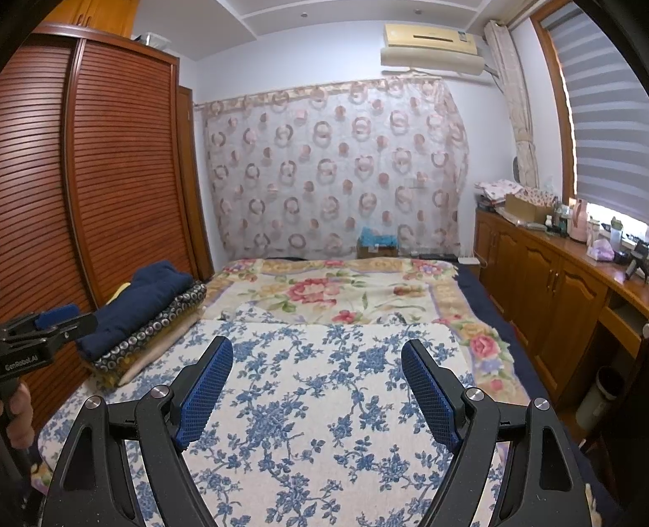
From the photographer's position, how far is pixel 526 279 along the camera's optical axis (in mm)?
1179

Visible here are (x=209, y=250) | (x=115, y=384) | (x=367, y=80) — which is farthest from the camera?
(x=209, y=250)

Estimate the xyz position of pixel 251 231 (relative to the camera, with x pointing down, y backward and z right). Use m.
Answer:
(-0.294, -2.254, -0.654)

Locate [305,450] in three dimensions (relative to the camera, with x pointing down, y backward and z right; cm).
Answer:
(19.9, -22.1, -1.9)

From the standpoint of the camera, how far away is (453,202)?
1890mm

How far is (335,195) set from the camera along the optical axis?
2063 mm

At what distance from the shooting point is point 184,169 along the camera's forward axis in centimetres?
124.0

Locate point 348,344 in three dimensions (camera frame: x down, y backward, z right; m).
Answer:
(0.130, -0.397, 0.039)

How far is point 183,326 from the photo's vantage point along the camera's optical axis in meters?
0.456

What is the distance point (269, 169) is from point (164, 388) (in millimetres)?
2187

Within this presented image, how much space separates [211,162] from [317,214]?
1.098 meters

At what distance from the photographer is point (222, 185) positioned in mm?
2137

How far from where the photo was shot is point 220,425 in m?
0.250

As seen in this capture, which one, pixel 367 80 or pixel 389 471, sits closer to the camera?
pixel 389 471

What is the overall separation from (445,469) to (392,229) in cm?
200.8

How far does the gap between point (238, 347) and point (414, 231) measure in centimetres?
190.2

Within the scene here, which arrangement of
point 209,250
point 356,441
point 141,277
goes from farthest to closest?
point 209,250 > point 141,277 > point 356,441

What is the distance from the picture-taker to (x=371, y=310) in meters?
0.997

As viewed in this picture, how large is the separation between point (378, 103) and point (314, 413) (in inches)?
83.59

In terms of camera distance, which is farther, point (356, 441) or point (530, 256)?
point (530, 256)

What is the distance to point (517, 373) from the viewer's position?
552 mm

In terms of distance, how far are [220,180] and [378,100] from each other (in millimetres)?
1534
